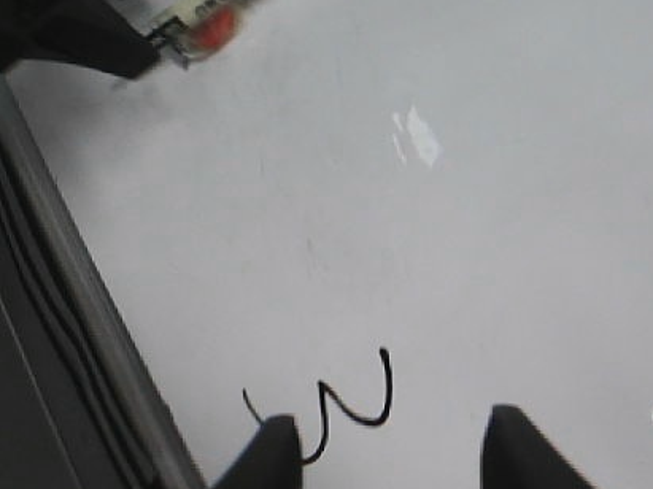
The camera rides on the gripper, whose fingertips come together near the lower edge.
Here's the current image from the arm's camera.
Q: Test item: indicate whether the stroke @ [358, 407] is located left or right of the gripper. Tell me briefly.
A: From what I can see, left.
